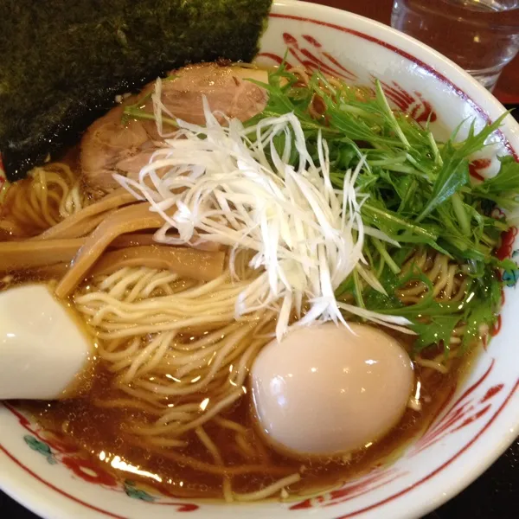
Between the shredded white scallion and the sliced chashu pork, the one lying at greater depth is the sliced chashu pork.
The direct distance between the sliced chashu pork seen at column 182, row 103 and the shredded white scallion seen at column 262, row 212 works out to 6.9 cm.
Edge to edge, the shredded white scallion spans 6.4 cm.
